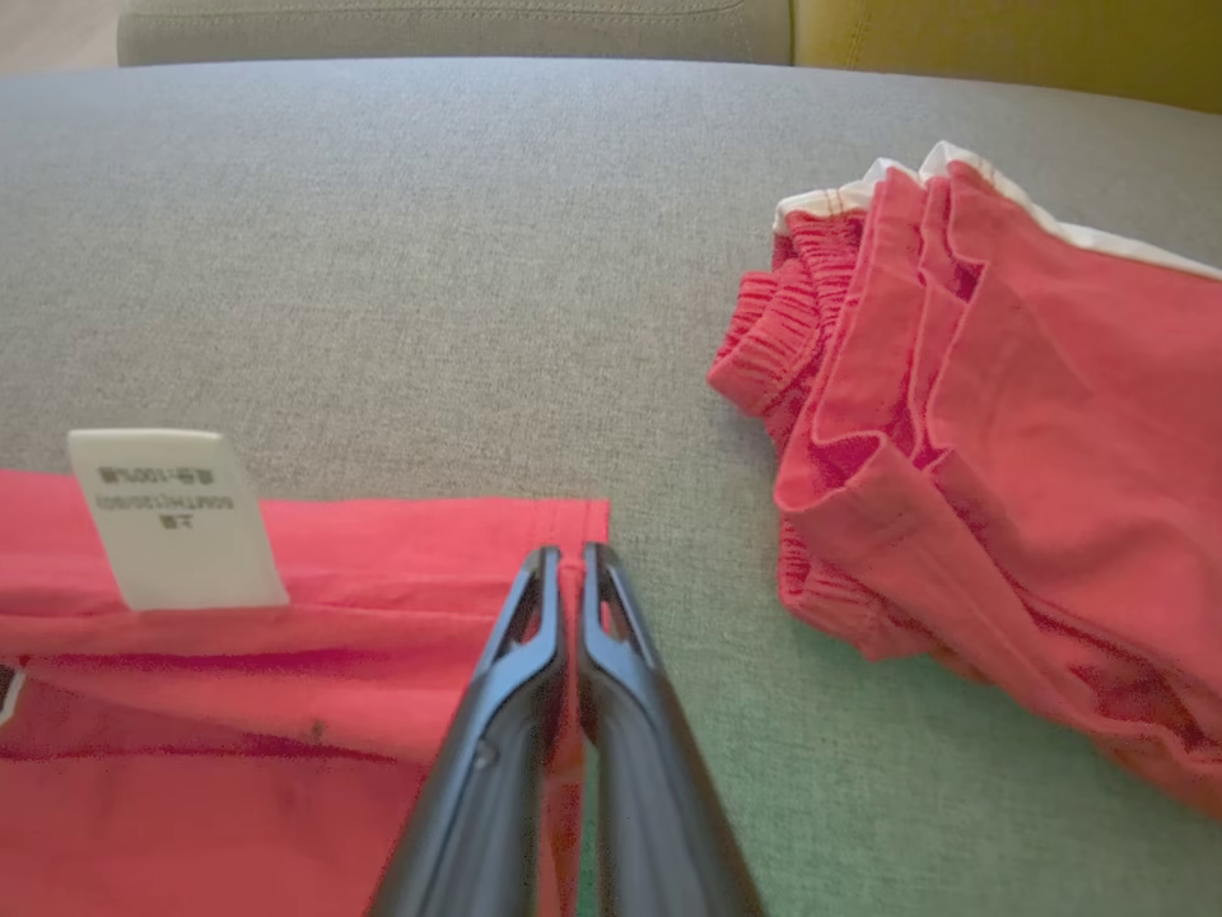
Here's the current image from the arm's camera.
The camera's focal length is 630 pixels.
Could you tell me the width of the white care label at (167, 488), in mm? 26
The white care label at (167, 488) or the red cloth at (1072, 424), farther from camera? red cloth
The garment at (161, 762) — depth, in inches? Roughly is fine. 6
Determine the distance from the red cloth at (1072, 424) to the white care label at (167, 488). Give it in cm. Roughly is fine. 19
